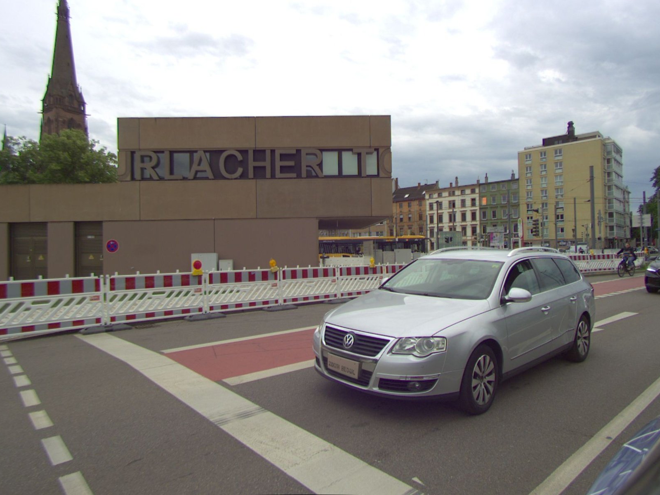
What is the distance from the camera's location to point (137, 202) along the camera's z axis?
1850 centimetres

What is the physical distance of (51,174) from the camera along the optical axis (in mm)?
60960

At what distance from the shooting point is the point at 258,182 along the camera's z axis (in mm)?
18945

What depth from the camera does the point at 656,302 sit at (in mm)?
11531

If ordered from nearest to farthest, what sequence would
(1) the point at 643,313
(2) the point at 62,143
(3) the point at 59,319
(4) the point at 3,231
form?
(3) the point at 59,319 < (1) the point at 643,313 < (4) the point at 3,231 < (2) the point at 62,143

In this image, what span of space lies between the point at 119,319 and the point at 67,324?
36.6 inches

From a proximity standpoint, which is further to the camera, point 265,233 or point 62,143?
point 62,143

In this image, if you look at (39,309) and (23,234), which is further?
(23,234)

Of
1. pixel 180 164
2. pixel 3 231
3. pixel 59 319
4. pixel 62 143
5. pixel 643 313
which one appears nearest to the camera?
pixel 59 319

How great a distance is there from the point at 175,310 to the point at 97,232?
40.8 ft

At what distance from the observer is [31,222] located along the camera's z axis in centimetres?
1832

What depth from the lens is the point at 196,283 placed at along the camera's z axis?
9.27 m

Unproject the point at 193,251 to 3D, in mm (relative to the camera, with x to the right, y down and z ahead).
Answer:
(-6336, 174, 18694)

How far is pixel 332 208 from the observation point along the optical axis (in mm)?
19215

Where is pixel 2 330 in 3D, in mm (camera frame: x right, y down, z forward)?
(-5652, 1384, 6782)

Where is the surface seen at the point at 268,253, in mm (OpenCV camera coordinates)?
(-2897, 242, 18973)

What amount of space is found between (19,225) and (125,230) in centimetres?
507

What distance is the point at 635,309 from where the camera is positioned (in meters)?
10.3

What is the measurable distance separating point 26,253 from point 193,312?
1453cm

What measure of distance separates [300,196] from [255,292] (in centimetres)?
673

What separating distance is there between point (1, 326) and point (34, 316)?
3.29 feet

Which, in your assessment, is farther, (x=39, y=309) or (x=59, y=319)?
(x=39, y=309)

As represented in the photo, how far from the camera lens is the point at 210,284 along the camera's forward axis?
9.63 meters
